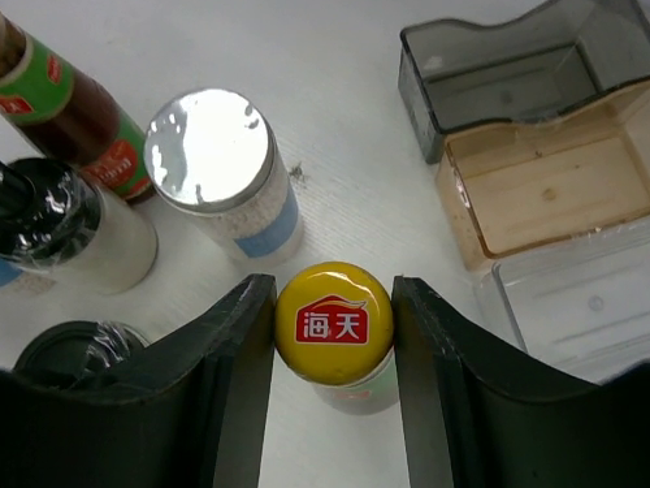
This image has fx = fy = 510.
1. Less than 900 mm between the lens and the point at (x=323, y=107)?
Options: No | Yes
Yes
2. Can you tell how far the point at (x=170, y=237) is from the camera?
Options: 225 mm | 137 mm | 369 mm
369 mm
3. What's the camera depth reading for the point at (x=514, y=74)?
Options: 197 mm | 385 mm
385 mm
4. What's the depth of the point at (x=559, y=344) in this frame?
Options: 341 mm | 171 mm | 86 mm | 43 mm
341 mm
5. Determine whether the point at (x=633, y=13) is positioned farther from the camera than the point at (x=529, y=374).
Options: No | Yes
Yes
